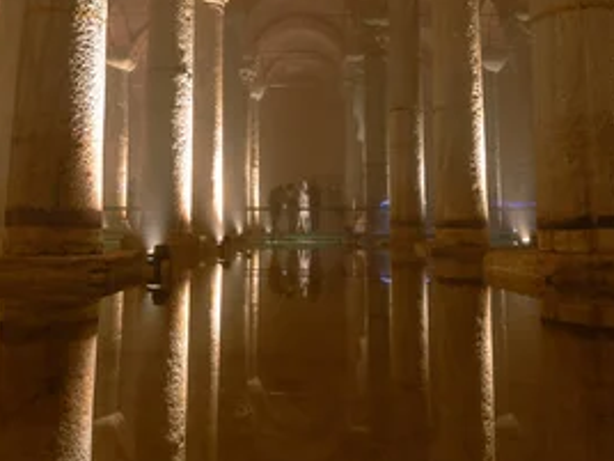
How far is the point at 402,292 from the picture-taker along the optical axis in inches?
249

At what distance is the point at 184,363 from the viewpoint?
3.28 m

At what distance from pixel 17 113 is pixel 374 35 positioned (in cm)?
1258

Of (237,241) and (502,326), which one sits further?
(237,241)

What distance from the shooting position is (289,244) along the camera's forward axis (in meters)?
20.3

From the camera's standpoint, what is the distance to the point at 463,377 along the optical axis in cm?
298

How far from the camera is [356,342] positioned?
12.6 feet

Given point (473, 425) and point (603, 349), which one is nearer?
point (473, 425)

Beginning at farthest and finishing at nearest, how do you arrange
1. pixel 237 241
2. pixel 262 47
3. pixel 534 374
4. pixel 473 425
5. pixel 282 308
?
pixel 262 47 → pixel 237 241 → pixel 282 308 → pixel 534 374 → pixel 473 425

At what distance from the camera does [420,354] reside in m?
3.50

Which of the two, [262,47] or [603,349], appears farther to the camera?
[262,47]

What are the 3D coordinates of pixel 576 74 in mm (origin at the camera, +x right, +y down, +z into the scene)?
(1808, -1055, 4575)

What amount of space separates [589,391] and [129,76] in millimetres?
22248

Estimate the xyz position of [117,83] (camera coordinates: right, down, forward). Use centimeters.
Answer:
(-639, -497, 2279)

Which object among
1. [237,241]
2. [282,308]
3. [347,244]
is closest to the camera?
[282,308]

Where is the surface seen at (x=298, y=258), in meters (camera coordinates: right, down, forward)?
(-0.16, 0.46, 12.83)

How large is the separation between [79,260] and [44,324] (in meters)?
1.07

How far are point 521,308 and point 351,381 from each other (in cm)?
260

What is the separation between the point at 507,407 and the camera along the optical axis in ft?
8.31

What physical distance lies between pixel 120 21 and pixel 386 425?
20696 mm

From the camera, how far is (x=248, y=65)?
69.4 feet

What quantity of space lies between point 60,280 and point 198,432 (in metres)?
3.13

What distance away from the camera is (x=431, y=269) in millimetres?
8842
